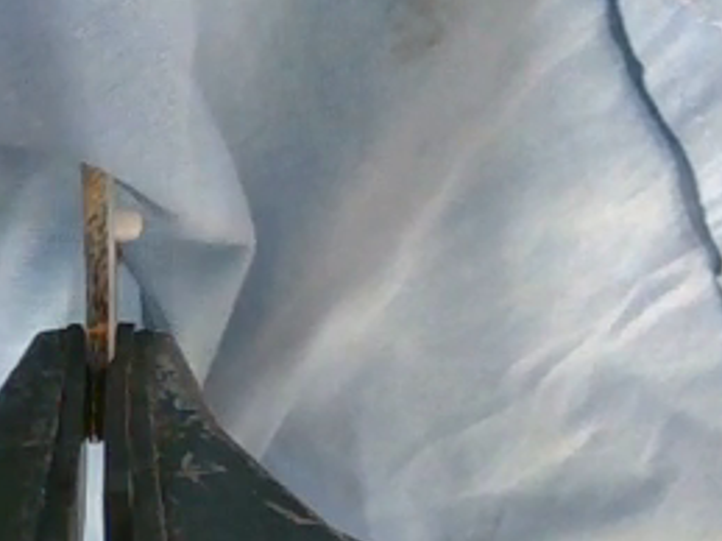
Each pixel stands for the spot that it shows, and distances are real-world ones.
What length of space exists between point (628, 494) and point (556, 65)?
0.10 metres

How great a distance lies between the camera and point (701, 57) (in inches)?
8.75

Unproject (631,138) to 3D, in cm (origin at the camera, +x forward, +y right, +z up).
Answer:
(22.3, 4.6, 2.4)

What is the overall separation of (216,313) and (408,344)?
0.04 metres

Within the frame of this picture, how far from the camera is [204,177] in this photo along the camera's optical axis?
0.566 feet

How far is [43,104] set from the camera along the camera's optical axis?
15.1 centimetres

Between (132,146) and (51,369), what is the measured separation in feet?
0.16

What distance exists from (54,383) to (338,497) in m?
0.12

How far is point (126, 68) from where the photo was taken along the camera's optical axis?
15.5cm

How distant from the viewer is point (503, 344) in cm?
23.2

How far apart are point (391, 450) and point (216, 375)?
0.04 metres

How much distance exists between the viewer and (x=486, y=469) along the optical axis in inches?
9.66

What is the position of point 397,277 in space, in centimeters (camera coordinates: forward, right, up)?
(21.3, 0.5, -0.1)

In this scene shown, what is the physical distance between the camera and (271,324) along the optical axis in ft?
0.67

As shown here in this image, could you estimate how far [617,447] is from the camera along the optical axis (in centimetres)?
25.9

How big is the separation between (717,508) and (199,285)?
0.15 metres

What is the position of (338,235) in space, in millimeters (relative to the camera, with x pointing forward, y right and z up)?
(204, -5, 6)

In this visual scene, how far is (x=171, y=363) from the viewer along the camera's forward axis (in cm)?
12.5
